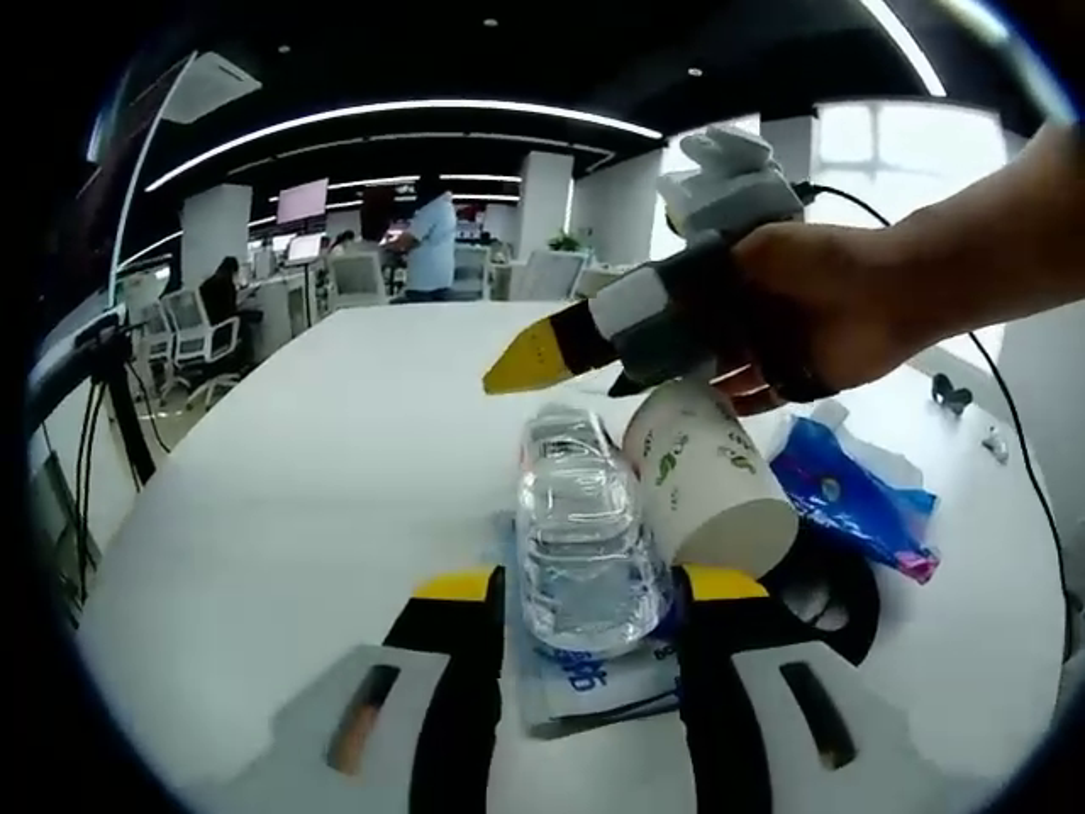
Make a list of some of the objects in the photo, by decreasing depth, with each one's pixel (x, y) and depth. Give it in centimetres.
1. green potted plant: [563, 241]; 331.9 cm
2. white office chair: [472, 263]; 259.6 cm
3. computer monitor: [304, 248]; 220.6 cm
4. white office chair: [548, 275]; 216.1 cm
5. white office chair: [356, 278]; 190.3 cm
6. black tape roll: [814, 558]; 15.7 cm
7. clear plastic water bottle: [594, 580]; 12.1 cm
8. blue and white packet: [560, 692]; 10.0 cm

